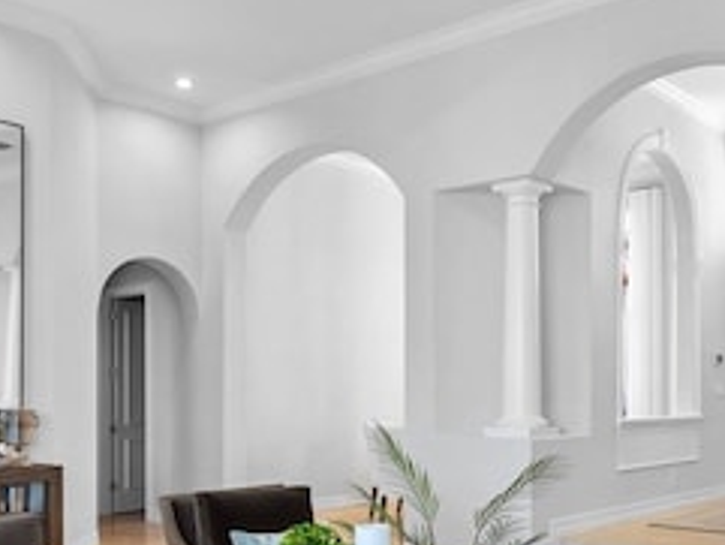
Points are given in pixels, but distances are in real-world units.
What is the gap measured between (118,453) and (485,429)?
4.09 meters

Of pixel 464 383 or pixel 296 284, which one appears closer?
pixel 464 383

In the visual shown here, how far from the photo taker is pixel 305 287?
9262 millimetres

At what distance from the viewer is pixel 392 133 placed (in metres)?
6.96

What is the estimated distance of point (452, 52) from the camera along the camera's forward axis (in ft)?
21.7

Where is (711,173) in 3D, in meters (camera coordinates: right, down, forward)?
(3.09, -0.85, 8.55)

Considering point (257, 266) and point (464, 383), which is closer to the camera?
point (464, 383)

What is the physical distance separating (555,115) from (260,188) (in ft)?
9.12

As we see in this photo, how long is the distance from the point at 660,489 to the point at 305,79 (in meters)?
4.18

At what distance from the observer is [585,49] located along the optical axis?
5906mm

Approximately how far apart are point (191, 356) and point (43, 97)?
2480 mm

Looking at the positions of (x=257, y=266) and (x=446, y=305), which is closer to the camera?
(x=446, y=305)

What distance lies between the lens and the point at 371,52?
22.8 feet

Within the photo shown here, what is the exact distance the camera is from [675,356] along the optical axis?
8.21m

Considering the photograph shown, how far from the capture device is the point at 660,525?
6.50 metres

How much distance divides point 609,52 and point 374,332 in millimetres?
4740

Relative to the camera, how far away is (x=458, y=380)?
6600 millimetres

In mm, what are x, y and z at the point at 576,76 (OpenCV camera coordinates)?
(1291, -1148, 5929)

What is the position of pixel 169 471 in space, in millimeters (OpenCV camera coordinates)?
(-1709, 1781, 8388)

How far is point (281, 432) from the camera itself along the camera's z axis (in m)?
8.86

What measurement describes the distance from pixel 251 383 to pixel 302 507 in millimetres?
4532
